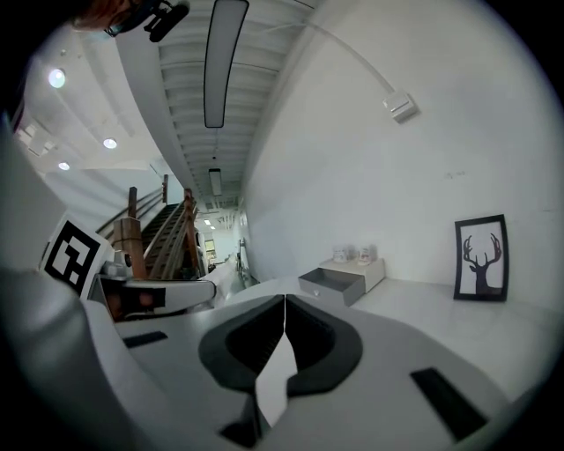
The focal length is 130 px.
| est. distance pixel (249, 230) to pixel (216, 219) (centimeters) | 131.4 |
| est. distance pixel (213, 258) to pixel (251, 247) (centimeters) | 129.4 |
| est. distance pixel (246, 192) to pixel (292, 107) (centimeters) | 199.5 |
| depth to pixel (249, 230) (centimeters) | 271.6 |
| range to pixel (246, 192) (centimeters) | 261.3 |
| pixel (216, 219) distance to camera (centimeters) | 336.4 |
